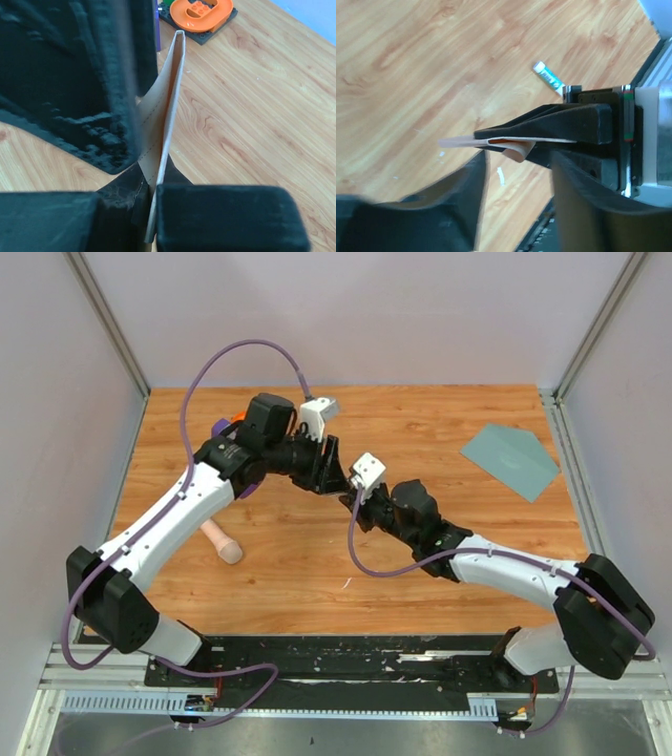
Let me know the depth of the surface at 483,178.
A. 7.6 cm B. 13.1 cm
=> B
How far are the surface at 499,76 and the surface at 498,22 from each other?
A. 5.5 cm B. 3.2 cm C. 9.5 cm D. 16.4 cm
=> C
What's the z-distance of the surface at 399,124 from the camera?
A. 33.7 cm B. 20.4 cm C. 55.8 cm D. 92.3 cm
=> A
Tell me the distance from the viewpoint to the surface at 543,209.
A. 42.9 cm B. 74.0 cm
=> A
